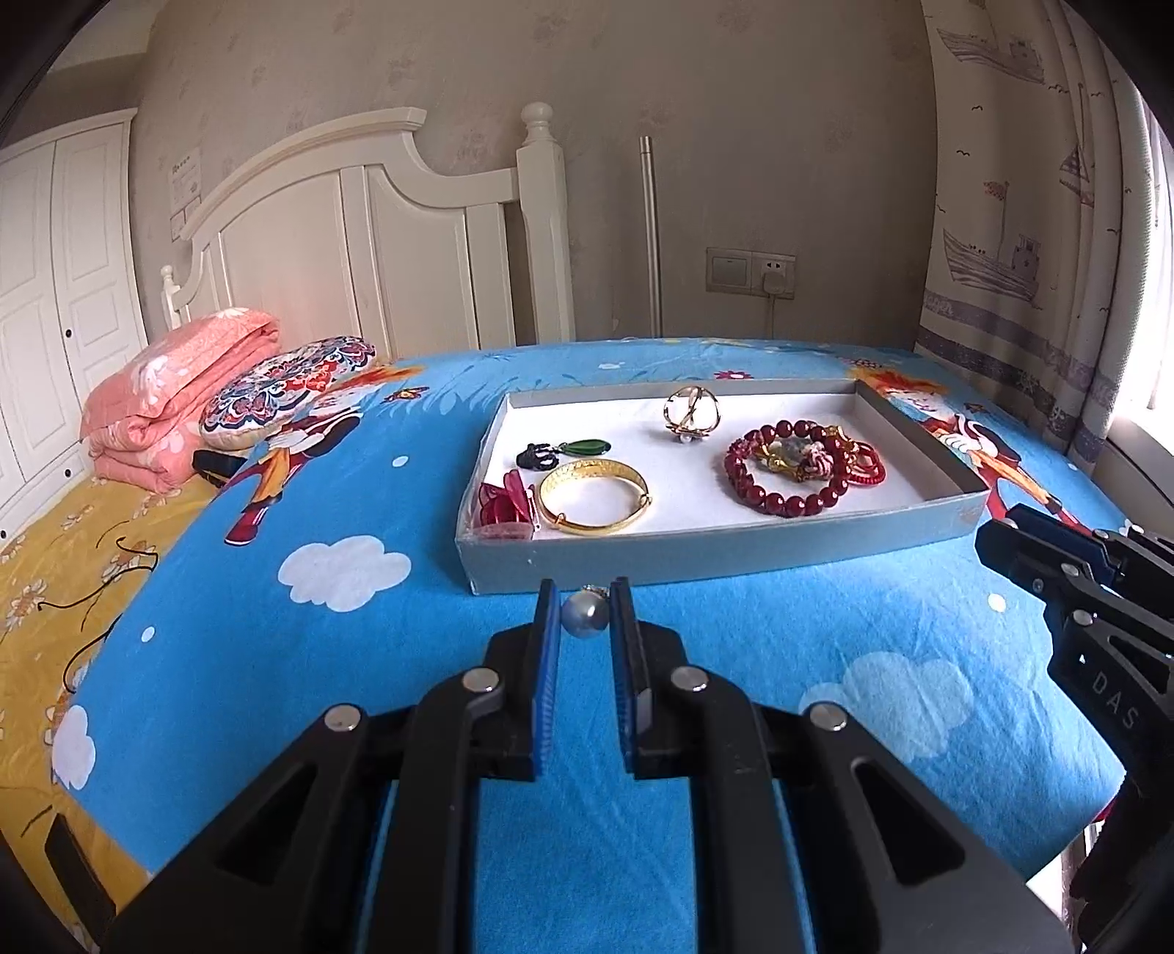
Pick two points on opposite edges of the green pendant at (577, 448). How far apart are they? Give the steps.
Physical size ~ 3.4 cm
Endpoints: (560, 450), (610, 446)
Apparent size = sqrt((610 - 560)**2 + (450 - 446)**2) = 50 px
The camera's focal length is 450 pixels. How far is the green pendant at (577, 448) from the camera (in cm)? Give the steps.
Distance = focal length * physical size / apparent size = 450 * 3.4 / 50 = 30.6 cm
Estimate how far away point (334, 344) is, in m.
0.731
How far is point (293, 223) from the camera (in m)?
0.833
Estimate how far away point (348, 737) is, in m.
0.058
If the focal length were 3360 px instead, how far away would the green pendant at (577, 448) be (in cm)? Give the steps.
Distance = focal length * physical size / apparent size = 3360 * 3.4 / 50 = 228.5 cm
